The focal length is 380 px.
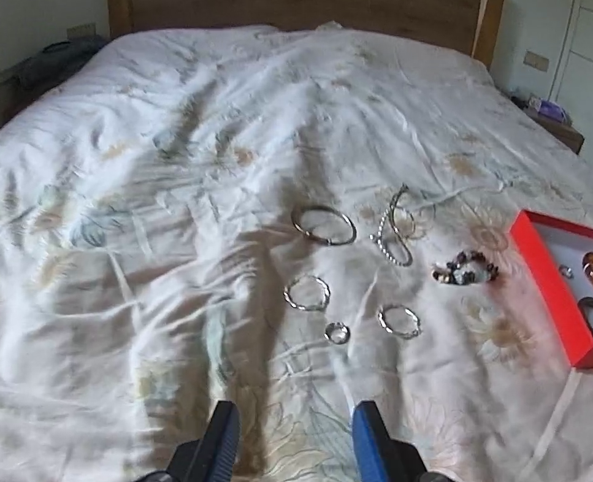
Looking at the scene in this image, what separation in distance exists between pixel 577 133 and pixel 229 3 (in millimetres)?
1799

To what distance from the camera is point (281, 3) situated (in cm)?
150.0

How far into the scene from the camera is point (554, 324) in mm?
323

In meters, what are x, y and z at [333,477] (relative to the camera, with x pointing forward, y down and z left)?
(0.208, 0.151, -0.024)

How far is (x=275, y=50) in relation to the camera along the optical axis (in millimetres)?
1173

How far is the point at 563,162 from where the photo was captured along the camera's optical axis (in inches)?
28.97

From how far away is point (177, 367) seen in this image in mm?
245

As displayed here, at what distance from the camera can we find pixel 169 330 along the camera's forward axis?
0.270 meters

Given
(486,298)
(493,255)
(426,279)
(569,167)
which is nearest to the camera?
(486,298)

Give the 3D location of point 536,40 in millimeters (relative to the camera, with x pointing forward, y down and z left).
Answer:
(1569, -1199, -1301)

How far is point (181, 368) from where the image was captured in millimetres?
245

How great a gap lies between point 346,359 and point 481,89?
129.5 centimetres

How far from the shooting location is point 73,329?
10.33 inches

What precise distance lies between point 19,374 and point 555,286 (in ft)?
1.657

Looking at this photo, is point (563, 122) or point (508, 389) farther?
point (563, 122)

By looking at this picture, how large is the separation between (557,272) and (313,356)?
0.269 m

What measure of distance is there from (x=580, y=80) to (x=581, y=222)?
1.715 m

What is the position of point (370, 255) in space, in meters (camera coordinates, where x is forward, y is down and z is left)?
(0.385, 0.014, -0.076)

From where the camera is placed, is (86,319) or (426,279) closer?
(86,319)

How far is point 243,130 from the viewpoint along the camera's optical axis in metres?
0.629

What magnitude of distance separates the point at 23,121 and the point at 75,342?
915 mm

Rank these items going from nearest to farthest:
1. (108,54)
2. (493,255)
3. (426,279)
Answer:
(426,279) → (493,255) → (108,54)

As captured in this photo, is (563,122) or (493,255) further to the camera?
(563,122)
